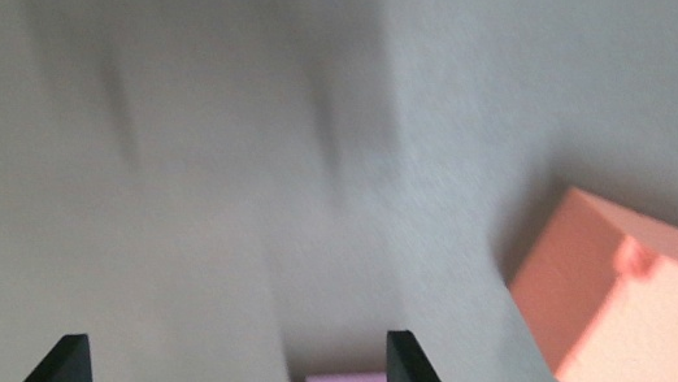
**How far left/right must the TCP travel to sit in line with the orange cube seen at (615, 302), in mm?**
131 right

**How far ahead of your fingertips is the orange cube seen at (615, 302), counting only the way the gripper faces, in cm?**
1.0

